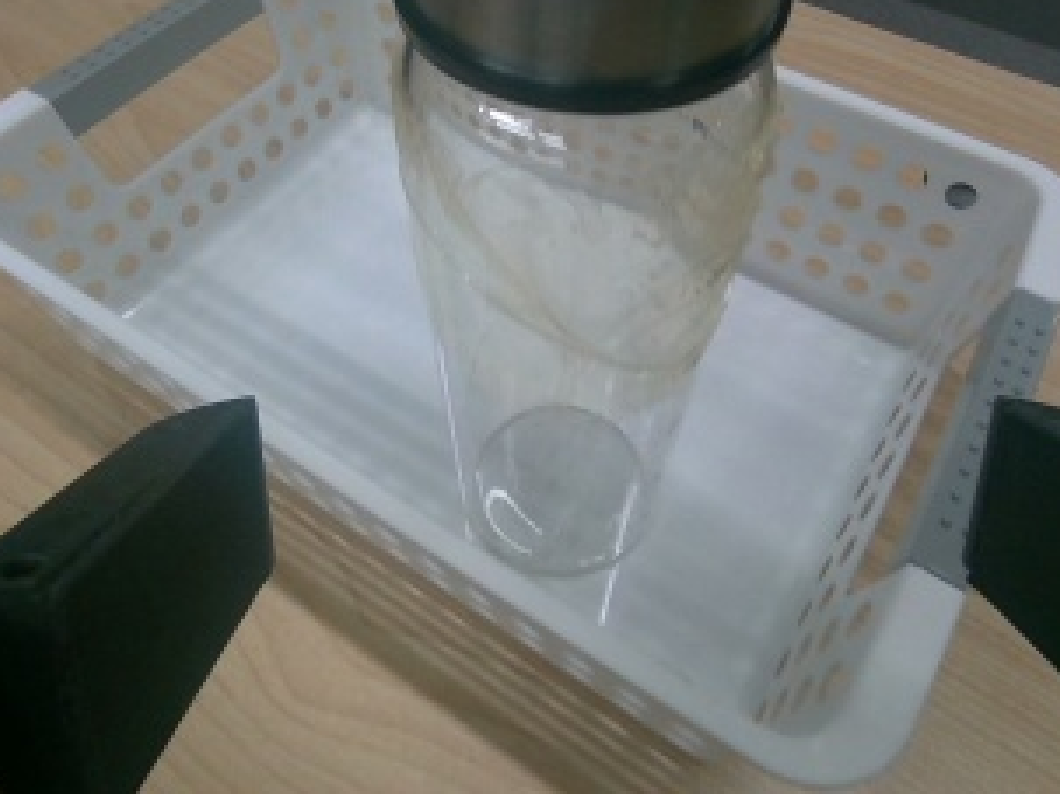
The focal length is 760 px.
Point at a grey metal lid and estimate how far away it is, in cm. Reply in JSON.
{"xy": [564, 33], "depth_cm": 8.2}
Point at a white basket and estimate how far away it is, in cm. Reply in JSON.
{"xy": [225, 267], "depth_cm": 27.4}
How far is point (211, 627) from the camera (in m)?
0.08
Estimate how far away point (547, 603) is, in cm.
13.7
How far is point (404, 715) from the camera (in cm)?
19.4
